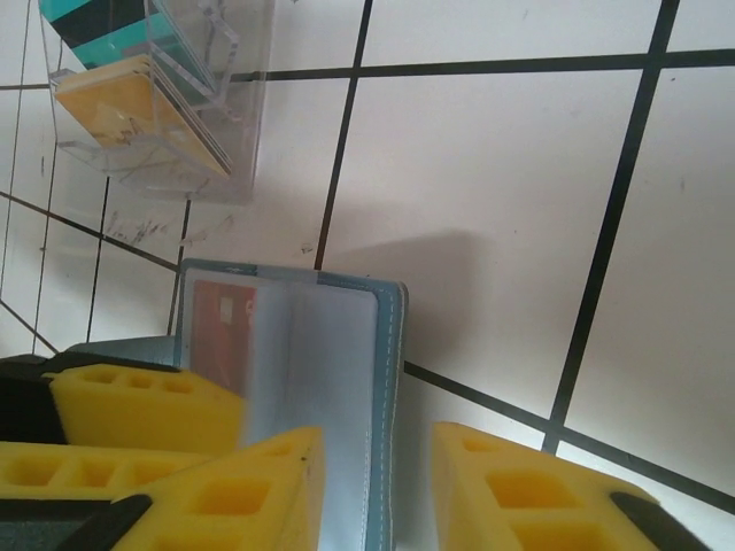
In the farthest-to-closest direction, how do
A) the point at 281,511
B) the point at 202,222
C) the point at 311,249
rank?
the point at 202,222, the point at 311,249, the point at 281,511

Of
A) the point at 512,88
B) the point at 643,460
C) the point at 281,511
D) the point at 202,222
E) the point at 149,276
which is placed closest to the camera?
the point at 281,511

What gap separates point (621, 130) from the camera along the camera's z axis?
117 mm

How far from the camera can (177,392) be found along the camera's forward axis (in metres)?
0.154

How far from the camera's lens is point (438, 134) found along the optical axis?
14.9 centimetres

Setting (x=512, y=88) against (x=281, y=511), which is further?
(x=512, y=88)

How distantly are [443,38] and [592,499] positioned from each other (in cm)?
14.0

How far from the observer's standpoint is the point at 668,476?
109 millimetres

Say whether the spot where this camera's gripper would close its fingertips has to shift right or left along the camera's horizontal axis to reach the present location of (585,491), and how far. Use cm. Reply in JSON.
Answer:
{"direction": "right", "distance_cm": 2.9}

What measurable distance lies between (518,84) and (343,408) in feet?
0.356

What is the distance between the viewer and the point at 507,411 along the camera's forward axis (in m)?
0.134

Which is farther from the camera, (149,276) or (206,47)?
(149,276)

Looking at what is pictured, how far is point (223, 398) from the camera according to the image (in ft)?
0.491

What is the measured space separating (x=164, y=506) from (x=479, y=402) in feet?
0.327

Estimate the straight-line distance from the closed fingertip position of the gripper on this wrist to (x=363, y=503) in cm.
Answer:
4.5

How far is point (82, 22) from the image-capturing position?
0.197 meters

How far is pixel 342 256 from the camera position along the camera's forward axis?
17.3cm

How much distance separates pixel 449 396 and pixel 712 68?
0.110 meters

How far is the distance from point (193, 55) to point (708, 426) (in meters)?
0.208

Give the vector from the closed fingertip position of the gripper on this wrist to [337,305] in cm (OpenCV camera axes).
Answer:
(-1.1, -2.7, 4.2)

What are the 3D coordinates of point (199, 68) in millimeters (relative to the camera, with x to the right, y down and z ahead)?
(-68, -86, 182)

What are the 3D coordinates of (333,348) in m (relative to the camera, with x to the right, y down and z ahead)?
(-0.010, 0.020, 0.136)

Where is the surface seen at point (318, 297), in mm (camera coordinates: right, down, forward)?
(-15, 5, 140)

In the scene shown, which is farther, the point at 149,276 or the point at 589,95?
the point at 149,276

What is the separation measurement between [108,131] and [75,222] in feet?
0.465

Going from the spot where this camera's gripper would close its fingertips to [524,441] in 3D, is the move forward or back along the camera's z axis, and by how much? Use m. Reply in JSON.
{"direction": "forward", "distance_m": 0.037}

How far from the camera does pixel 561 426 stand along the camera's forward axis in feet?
0.408
